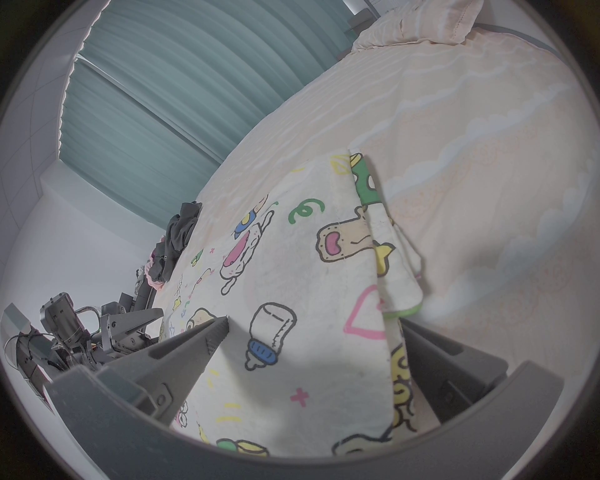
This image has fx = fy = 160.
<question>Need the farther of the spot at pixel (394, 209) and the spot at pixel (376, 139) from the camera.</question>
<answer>The spot at pixel (376, 139).</answer>
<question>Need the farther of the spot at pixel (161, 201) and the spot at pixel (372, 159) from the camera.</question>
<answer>The spot at pixel (161, 201).</answer>
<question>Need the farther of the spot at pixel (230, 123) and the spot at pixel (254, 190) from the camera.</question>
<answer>The spot at pixel (230, 123).</answer>
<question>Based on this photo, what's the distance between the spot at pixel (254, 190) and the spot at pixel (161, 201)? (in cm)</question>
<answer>225.6 cm.</answer>
